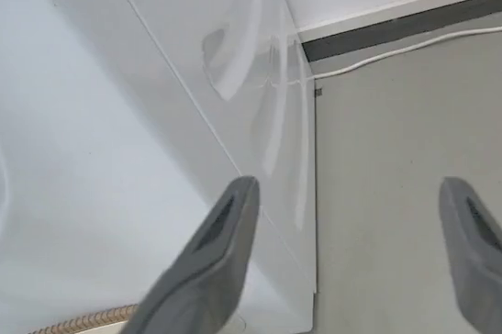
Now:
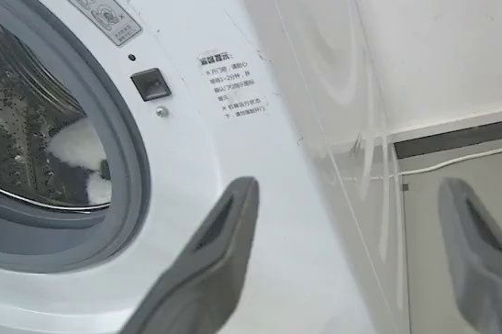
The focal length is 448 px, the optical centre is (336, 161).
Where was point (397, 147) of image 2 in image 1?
[307, 48]
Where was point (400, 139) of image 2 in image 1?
[309, 39]
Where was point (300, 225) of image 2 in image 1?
[106, 134]
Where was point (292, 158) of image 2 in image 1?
[55, 30]
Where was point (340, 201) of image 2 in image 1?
[168, 98]
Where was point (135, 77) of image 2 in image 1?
out of view
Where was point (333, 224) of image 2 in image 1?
[154, 129]
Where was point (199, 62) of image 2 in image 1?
out of view
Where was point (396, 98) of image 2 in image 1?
out of view
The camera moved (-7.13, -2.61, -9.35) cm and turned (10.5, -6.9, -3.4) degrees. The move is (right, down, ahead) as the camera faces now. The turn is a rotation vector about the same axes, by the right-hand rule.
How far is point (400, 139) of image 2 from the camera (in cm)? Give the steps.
Match in image 1: (309, 39)
Lens distortion: small
With the camera's turn undone = (309, 39) rotated by (-10.5, 6.9, 3.4) degrees = (368, 124)
Disparity in x = 368 - 400 = -32 px
Pixels from centre = 368 - 336 = 32 px
Depth = (focal length · move right - pixels from centre · move ahead) / disparity = (448 · (-7.13) - 32 · (-9.35)) / (-32) = (-3194.24 - (-299.2)) / (-32) = -2895.04 / (-32) = 90.5 cm
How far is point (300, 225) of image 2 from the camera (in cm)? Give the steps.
Match in image 1: (106, 134)
Lens distortion: small
With the camera's turn undone = (106, 134) rotated by (-10.5, 6.9, 3.4) degrees = (169, 204)
Disparity in x = 169 - 300 = -131 px
Pixels from centre = 169 - 336 = -167 px
Depth = (focal length · move right - pixels from centre · move ahead) / disparity = (448 · (-7.13) - (-167) · (-9.35)) / (-131) = (-3194.24 - 1561.45) / (-131) = -4755.69 / (-131) = 36.3 cm
